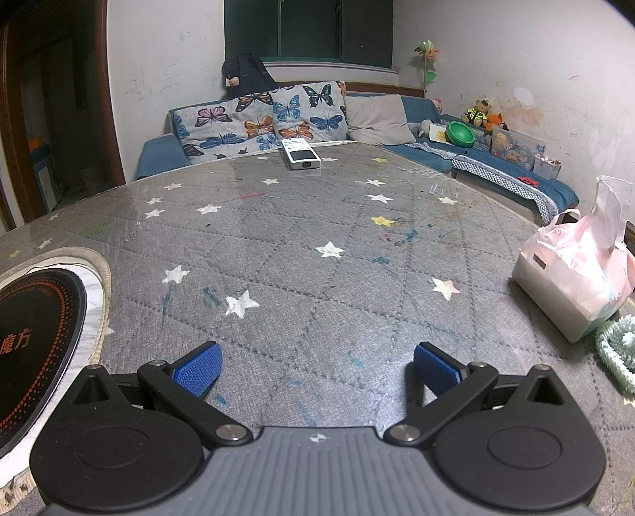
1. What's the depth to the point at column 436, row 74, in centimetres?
235.5 centimetres
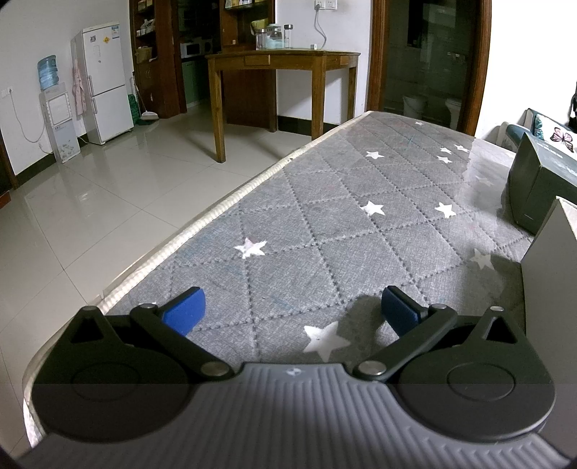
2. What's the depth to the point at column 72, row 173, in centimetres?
186.4 centimetres
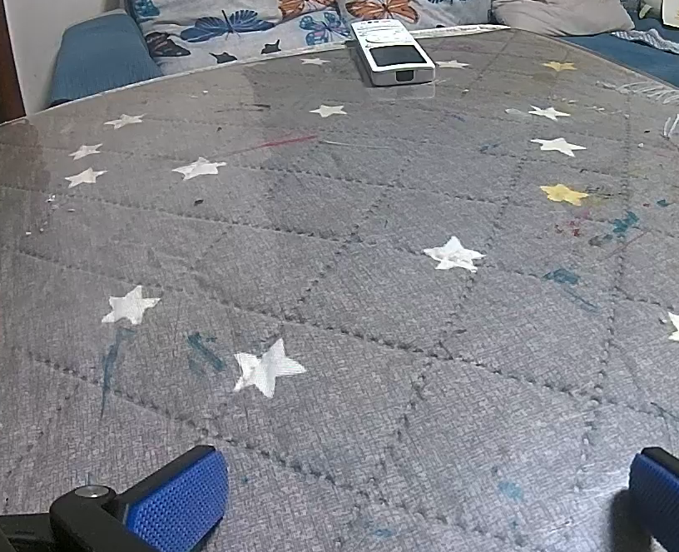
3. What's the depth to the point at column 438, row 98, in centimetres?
37.9 centimetres
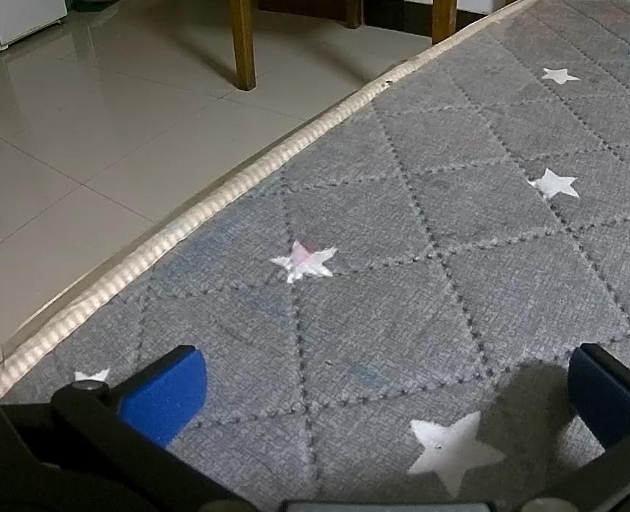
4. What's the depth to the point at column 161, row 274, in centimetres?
19.9 centimetres
